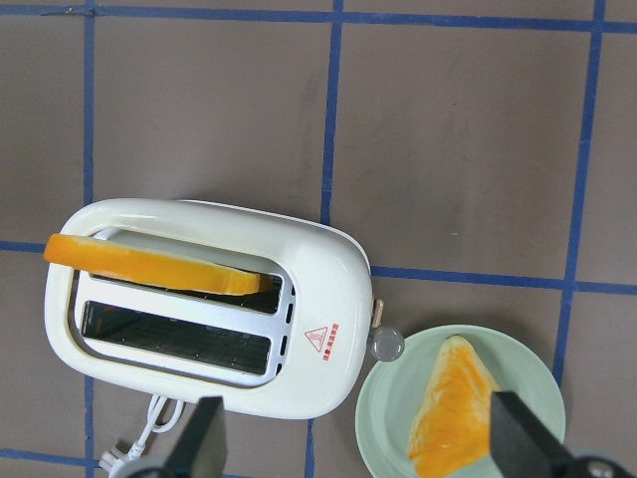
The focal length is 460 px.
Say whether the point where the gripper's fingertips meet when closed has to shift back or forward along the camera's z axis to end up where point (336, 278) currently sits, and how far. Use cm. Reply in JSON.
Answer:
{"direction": "forward", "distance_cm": 13.7}

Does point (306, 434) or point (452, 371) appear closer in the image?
point (452, 371)

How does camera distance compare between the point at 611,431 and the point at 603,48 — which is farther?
the point at 611,431

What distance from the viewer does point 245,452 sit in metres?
0.491

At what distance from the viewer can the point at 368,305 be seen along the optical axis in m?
0.305

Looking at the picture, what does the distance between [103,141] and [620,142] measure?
0.500m

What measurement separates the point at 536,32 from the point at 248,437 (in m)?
0.492

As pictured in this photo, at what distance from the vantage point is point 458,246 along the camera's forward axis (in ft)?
1.472

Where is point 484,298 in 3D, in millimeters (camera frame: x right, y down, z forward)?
(157, 61, 453)

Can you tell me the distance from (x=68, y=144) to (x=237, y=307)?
0.959 ft

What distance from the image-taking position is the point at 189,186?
1.514 feet

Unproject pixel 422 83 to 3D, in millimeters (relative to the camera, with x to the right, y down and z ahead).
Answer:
(92, -144, 433)

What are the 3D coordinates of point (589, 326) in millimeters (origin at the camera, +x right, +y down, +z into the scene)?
(259, 88, 448)

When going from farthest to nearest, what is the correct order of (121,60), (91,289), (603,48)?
(121,60)
(603,48)
(91,289)

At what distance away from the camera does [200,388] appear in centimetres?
30.6

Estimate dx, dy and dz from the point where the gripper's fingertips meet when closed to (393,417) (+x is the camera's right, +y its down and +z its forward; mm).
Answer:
(60, 127, 312)

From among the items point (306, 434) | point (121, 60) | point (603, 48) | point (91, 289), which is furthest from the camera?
point (306, 434)

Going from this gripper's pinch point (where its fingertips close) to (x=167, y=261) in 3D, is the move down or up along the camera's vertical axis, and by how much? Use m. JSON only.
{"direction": "up", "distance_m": 0.047}

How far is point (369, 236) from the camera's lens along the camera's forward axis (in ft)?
1.489

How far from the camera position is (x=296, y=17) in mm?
435

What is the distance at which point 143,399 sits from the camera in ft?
1.618

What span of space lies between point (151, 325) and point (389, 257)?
8.96 inches

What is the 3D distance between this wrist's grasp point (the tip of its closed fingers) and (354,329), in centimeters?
13.7

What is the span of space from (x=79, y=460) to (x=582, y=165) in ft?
1.999

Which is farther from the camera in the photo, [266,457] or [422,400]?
[266,457]

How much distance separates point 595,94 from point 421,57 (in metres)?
0.164

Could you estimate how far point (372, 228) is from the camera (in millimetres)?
453
